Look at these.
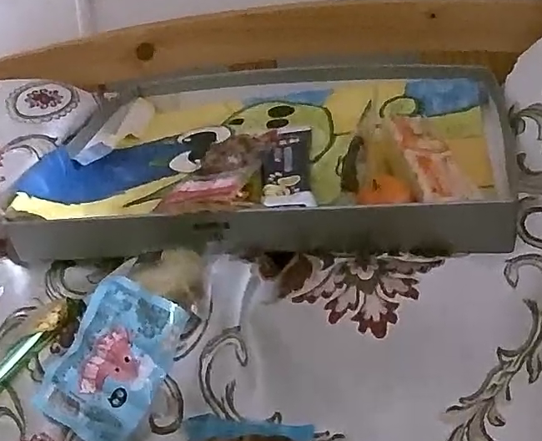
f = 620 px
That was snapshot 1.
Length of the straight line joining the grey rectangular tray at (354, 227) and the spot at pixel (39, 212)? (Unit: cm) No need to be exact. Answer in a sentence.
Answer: A straight line from the grey rectangular tray at (354, 227) to the spot at pixel (39, 212) would be 24 centimetres long.
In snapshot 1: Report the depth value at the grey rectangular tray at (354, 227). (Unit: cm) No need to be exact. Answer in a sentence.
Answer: From where the picture was taken, the grey rectangular tray at (354, 227) is about 36 centimetres away.
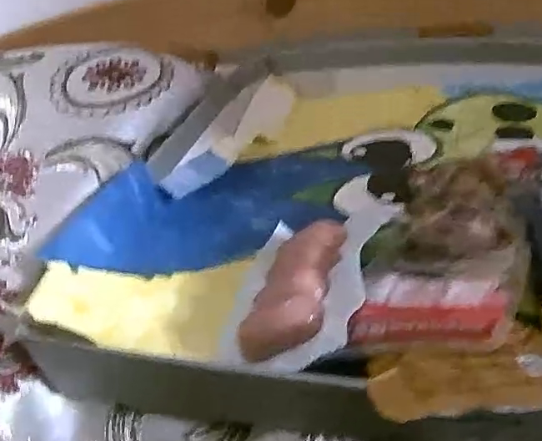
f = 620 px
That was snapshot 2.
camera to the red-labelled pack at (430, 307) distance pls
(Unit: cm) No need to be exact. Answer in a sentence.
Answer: Along the camera's viewing axis, the red-labelled pack at (430, 307) is 18 centimetres out.
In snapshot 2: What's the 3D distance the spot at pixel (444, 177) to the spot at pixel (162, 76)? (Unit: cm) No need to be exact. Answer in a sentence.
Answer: From the spot at pixel (444, 177) to the spot at pixel (162, 76) it is 19 centimetres.
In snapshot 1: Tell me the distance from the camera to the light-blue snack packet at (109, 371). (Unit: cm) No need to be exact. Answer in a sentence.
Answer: The light-blue snack packet at (109, 371) sits 32 centimetres from the camera.
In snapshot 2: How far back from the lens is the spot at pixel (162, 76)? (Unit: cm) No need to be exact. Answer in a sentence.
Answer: Judging by eye, the spot at pixel (162, 76) is 37 centimetres from the camera.
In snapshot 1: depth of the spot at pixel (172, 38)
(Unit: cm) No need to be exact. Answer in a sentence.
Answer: The range from the camera to the spot at pixel (172, 38) is 61 centimetres.
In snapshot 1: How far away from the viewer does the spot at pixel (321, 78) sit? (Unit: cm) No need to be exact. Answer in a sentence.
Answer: The camera sees the spot at pixel (321, 78) at a depth of 59 centimetres.
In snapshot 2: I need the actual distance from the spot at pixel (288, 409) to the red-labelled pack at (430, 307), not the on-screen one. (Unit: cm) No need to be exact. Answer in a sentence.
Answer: The spot at pixel (288, 409) and the red-labelled pack at (430, 307) sit about 5 centimetres from each other.
